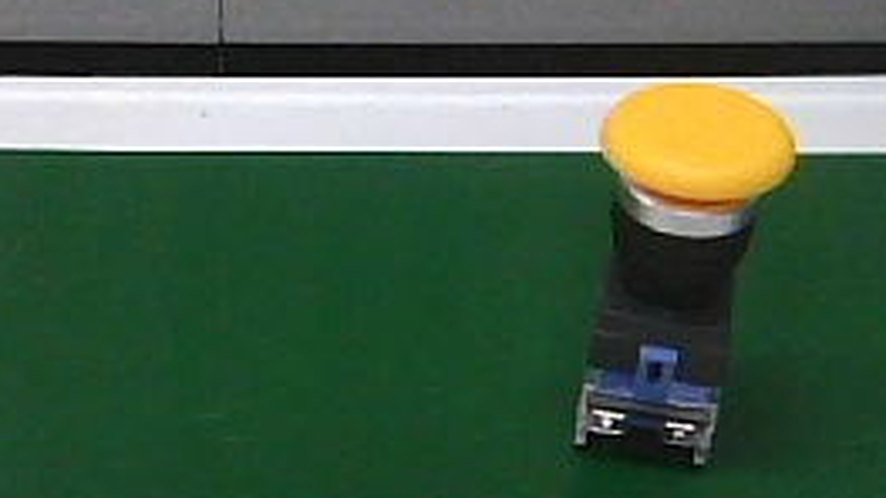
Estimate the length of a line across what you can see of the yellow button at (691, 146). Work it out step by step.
Real size ≈ 3.8 cm
Endpoints: (604, 146), (793, 146)
Apparent size = 793 - 604 = 189 px
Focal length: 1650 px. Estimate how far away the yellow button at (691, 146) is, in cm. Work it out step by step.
Depth = focal length · real size / apparent size = 1650 · 3.8 / 189 = 33.2 cm
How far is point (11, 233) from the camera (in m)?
0.415
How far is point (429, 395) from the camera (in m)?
0.376
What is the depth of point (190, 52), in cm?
61.2
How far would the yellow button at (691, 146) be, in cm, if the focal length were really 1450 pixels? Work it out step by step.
Depth = focal length · real size / apparent size = 1450 · 3.8 / 189 = 29.2 cm
